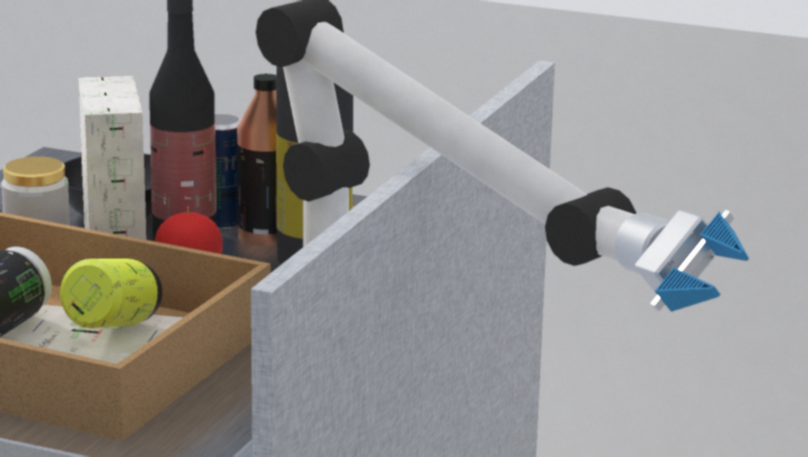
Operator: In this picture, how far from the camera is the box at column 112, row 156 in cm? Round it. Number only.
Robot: 220
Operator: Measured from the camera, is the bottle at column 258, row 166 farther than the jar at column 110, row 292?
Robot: Yep
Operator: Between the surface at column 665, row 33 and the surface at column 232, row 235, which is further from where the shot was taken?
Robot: surface at column 665, row 33
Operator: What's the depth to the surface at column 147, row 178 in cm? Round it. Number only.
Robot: 252
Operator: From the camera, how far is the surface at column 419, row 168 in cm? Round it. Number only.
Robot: 203
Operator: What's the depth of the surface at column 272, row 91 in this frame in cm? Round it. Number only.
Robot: 234
